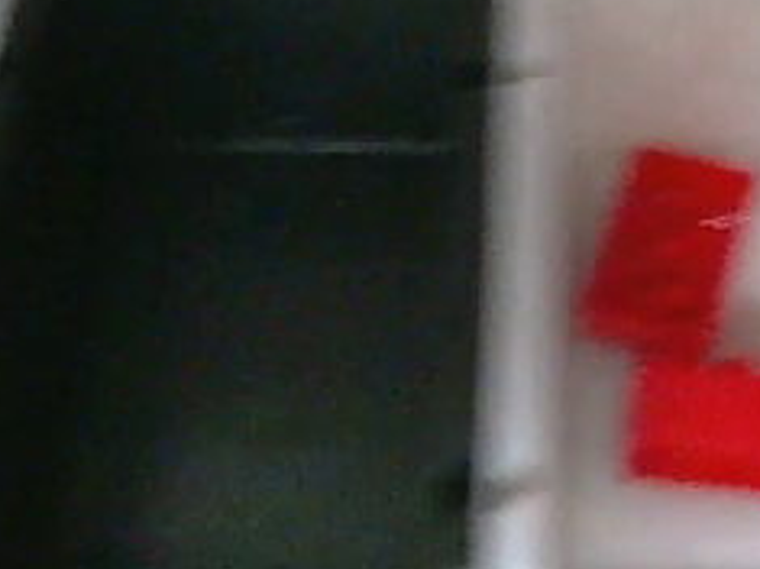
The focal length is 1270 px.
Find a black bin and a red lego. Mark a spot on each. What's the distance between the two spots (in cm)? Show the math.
Black bin: pixel (176, 489), depth ≈ 31.1 cm
Red lego: pixel (651, 302), depth ≈ 29.6 cm
Gap in the image plane ≈ 12.4 cm
Depth gap = 31.1 - 29.6 = 1.5 cm
Straight-line distance = √(gap in the image plane² + depth gap²) = √(12.4² + 1.5²) = 12.5 cm
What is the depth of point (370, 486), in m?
0.307
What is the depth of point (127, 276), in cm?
33.5
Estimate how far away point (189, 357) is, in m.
0.328
